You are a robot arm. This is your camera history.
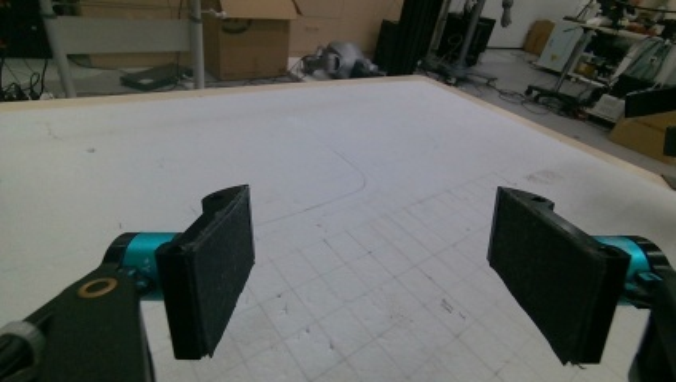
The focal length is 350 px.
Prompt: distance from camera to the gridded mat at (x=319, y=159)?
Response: 0.317 m

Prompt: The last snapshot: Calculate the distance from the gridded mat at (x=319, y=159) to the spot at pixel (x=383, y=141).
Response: 0.092 m

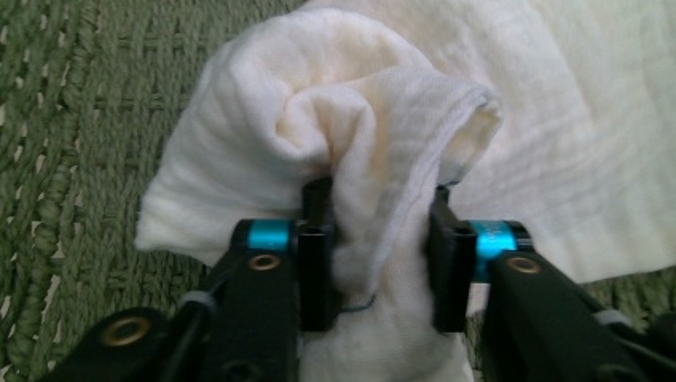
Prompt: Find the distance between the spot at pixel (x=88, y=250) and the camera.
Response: 0.119 m

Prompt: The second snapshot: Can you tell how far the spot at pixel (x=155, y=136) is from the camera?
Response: 0.126 m

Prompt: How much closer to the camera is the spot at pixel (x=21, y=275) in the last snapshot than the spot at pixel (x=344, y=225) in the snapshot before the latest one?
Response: 0.129 m

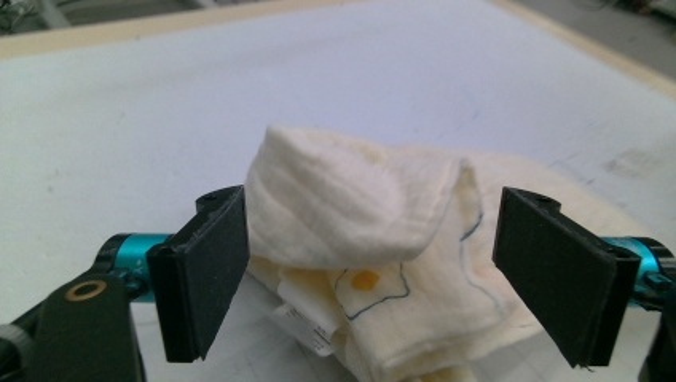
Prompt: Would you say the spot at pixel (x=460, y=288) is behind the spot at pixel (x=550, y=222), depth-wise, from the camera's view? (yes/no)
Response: yes

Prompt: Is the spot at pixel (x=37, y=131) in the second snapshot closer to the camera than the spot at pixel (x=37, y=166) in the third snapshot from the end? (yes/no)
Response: yes

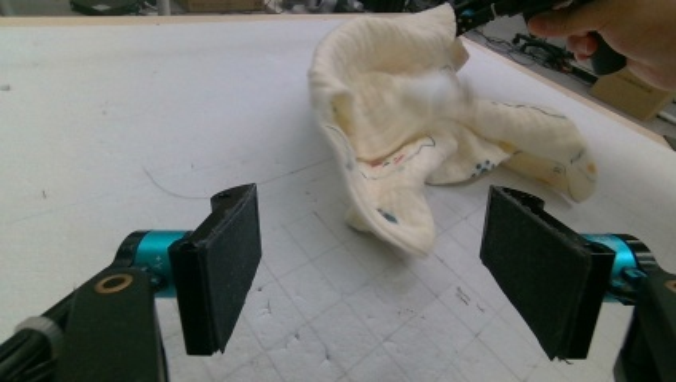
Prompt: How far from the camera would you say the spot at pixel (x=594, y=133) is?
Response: 0.360 m

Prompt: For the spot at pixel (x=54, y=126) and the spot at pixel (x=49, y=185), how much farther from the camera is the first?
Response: 0.029 m

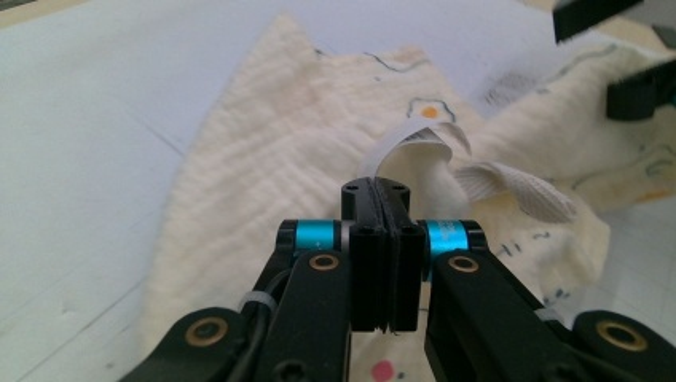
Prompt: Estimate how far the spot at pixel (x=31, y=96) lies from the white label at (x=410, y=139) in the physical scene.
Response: 0.227 m

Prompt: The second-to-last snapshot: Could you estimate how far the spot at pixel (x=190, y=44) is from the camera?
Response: 0.304 m

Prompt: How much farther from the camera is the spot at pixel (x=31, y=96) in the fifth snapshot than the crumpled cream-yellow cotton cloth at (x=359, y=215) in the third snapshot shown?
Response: 0.090 m

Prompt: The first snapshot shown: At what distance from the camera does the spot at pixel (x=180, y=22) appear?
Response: 1.690 m

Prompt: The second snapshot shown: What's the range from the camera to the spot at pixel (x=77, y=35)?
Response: 0.132 m

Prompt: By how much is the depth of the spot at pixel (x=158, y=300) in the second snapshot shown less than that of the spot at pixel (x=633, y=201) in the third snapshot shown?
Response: 0.117 m

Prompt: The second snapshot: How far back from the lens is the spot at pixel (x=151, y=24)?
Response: 0.134 m

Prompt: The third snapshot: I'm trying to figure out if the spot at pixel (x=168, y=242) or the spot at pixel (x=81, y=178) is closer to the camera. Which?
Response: the spot at pixel (x=168, y=242)

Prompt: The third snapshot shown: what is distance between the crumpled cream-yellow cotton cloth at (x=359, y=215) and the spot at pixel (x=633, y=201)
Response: 0.222 m

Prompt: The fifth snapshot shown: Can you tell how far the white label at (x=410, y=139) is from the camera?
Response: 0.104 m

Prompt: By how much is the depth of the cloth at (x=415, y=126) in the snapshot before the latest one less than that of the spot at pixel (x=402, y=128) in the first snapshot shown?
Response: 0.192 m

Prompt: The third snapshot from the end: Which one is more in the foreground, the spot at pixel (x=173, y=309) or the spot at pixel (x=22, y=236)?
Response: the spot at pixel (x=173, y=309)

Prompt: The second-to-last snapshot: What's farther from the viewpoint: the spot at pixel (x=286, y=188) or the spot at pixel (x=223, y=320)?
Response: the spot at pixel (x=286, y=188)

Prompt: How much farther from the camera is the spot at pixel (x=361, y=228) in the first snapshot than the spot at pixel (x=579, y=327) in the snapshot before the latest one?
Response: 0.179 m

